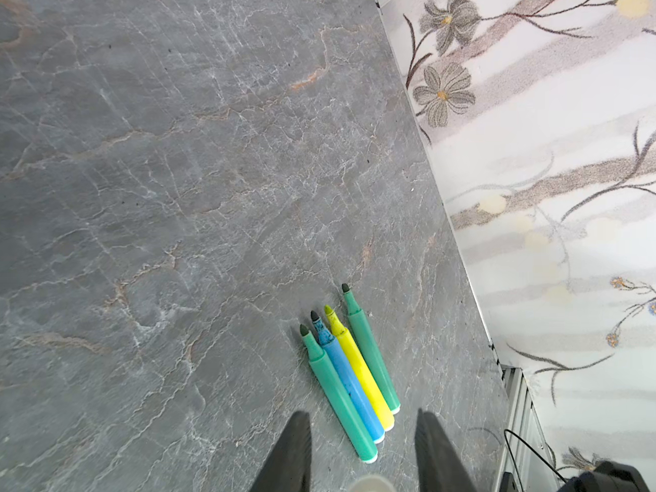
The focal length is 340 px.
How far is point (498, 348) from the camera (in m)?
0.687
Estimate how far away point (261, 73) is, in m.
0.291
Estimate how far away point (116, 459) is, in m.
0.157
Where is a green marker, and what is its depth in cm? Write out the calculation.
Pixel: (356, 316)
Endpoints: (343, 283), (394, 413)
Span in the image = sqrt((394 - 343)^2 + (413 - 283)^2) = 140 px
Real span ≈ 12.1 cm
Distance from the camera = focal length * real span / span in the image = 340 * 12.1 / 140 = 29.4 cm
